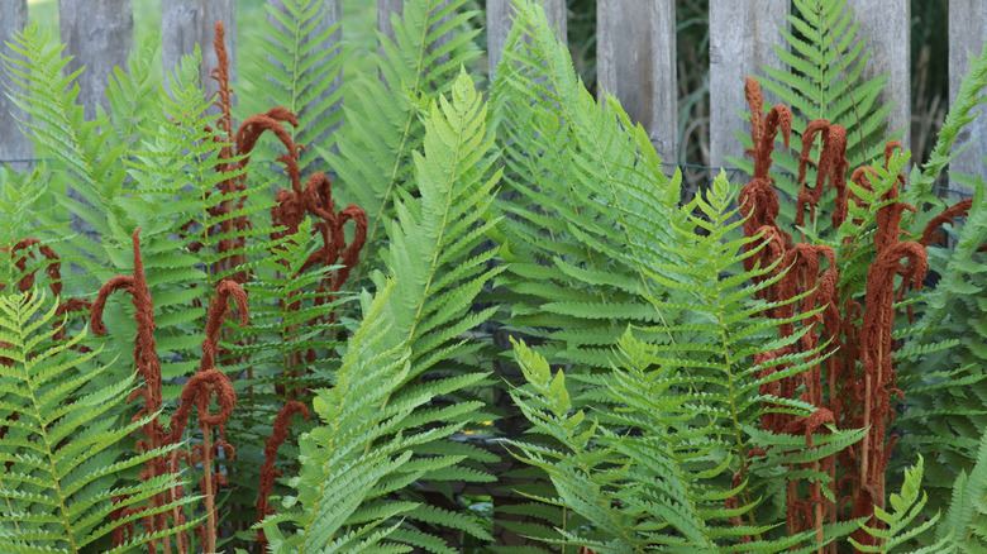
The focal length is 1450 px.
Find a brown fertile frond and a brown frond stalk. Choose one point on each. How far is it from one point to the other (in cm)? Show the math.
Brown fertile frond: at (143, 326), depth ≈ 178.1 cm
Brown frond stalk: at (270, 462), depth ≈ 189.1 cm
Offset in the image plane ≈ 22.7 cm
Depth offset = 189.1 - 178.1 = 11.0 cm
Total distance = √(offset in the image plane² + depth offset²) = √(22.7² + 11.0²) = 25.2 cm
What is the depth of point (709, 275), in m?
1.779
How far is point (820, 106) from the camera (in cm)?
257.8
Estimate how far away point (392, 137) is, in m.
2.638
